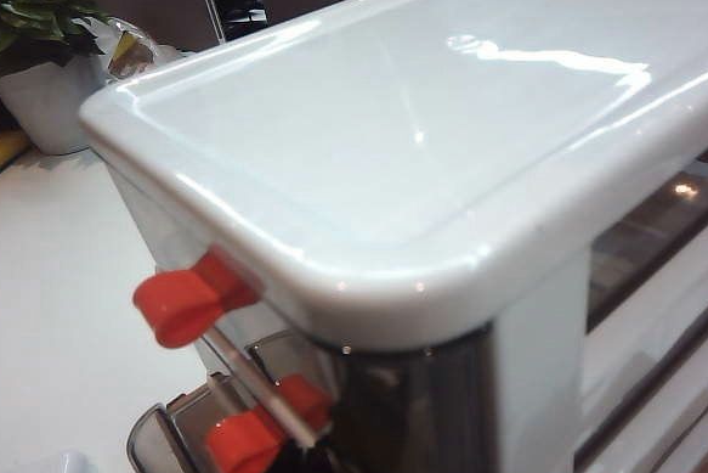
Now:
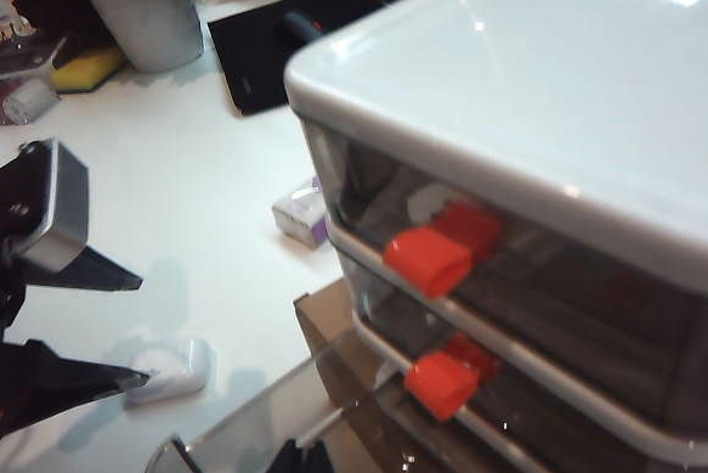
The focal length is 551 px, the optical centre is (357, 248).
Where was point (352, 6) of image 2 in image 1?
hidden
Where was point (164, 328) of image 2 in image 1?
[42, 441]
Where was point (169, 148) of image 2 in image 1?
[69, 232]
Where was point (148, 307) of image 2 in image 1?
[26, 416]
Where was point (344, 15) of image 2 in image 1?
hidden
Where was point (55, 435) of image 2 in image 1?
out of view
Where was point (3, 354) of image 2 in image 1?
out of view
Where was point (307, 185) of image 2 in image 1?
hidden
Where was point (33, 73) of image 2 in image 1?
out of view
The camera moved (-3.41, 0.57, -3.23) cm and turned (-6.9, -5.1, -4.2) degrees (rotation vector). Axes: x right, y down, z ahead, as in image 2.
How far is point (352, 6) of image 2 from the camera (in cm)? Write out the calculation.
In image 1: hidden, so can't triangulate
Depth by eye: about 87.1 cm
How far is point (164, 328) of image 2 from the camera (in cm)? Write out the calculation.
In image 1: (42, 441)
Lens distortion: small
Corrected for the turn = (42, 441) rotated by (6.9, 5.1, 4.2) degrees = (103, 343)
Parallax in x = 103 - 164 = -61 px
Pixels from centre = 103 - 357 = -254 px
Depth = (focal length * move right - pixels from centre * move ahead) / parallax = (551 * (-3.41) - (-254) * (-3.23)) / (-61) = (-1878.91 - 820.42) / (-61) = -2699.33 / (-61) = 44.3 cm
